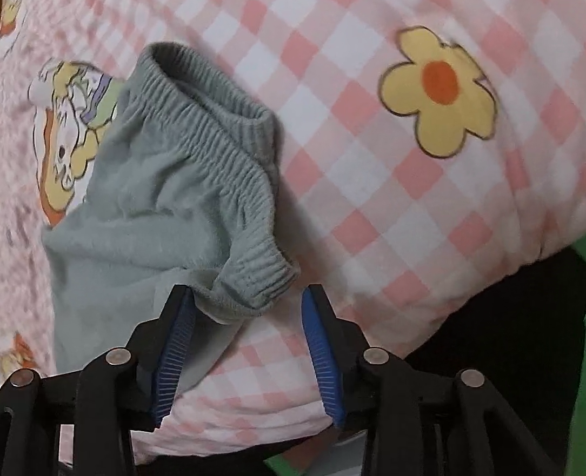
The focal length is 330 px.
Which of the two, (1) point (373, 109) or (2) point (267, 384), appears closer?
(1) point (373, 109)

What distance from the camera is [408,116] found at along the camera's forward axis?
0.376 ft

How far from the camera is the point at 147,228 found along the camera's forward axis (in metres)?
0.19

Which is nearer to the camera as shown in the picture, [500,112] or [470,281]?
[500,112]

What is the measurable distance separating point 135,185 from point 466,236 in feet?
0.57

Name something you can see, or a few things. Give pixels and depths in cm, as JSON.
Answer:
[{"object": "pants", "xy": [142, 224], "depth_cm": 19.0}]

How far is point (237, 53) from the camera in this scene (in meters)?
0.14

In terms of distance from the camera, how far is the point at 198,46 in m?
0.16

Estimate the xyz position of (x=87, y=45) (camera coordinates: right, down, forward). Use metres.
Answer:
(-0.198, -0.188, 0.241)

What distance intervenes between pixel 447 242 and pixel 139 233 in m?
0.17

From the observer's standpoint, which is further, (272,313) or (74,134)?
(74,134)

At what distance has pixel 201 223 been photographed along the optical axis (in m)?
0.16

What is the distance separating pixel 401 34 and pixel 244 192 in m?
0.10

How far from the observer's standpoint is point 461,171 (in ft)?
0.37

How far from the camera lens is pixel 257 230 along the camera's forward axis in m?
0.14

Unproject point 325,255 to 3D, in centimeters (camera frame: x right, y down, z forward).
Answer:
(1.5, 0.8, 15.1)

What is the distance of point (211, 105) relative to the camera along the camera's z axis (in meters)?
0.15

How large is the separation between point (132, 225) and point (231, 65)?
0.12 m
